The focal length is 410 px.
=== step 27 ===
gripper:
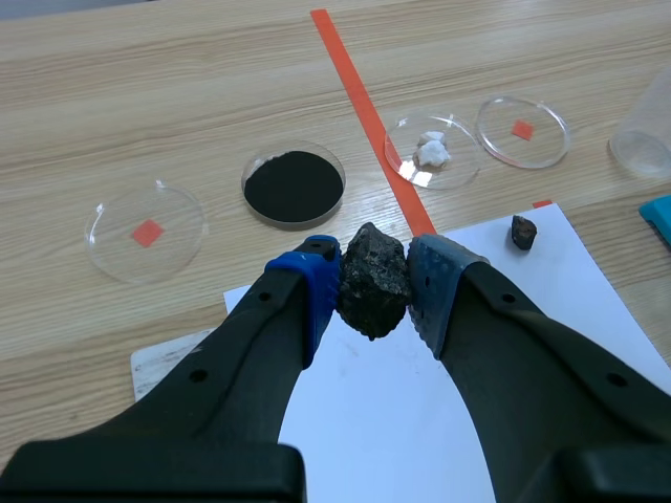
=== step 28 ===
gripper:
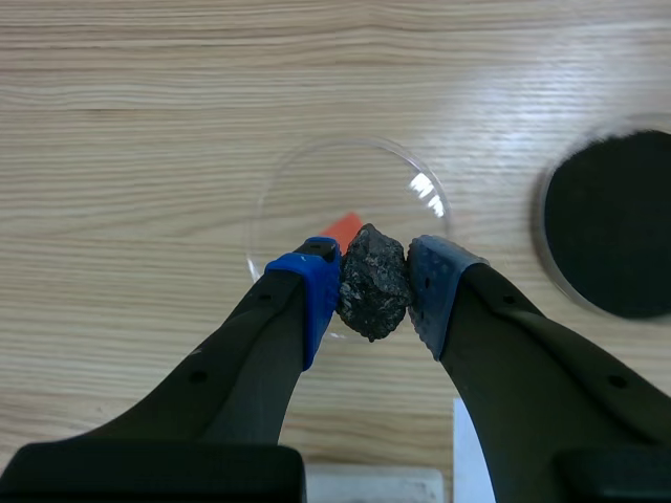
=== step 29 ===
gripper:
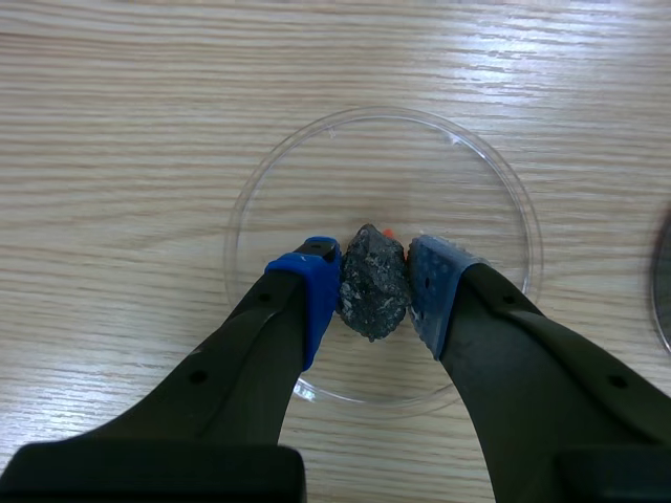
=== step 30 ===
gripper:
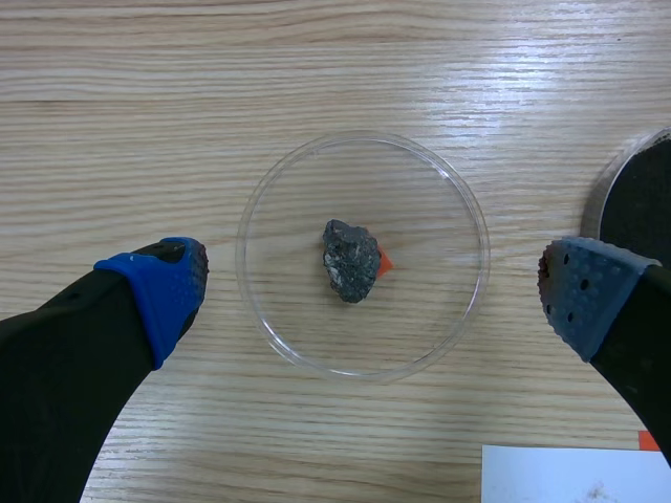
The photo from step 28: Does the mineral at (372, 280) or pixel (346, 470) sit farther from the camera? pixel (346, 470)
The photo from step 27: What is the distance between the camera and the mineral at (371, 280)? approx. 136 mm
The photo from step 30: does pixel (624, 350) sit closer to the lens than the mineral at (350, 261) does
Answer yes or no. yes
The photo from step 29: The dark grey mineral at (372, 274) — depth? approx. 133 mm
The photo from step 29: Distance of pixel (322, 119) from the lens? approx. 123 mm
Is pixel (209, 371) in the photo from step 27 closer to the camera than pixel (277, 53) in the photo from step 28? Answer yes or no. yes
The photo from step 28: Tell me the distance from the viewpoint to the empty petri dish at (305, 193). approx. 191 mm
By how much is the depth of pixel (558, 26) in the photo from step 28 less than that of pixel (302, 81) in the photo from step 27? 228 mm
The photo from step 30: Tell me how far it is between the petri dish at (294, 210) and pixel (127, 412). approx. 106 mm
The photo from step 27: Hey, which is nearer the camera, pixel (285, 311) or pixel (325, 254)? pixel (285, 311)
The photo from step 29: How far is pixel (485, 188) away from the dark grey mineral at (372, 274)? approx. 43 mm
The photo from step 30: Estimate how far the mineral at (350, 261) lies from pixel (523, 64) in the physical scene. approx. 98 mm
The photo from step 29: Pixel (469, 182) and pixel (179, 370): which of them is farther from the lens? pixel (469, 182)
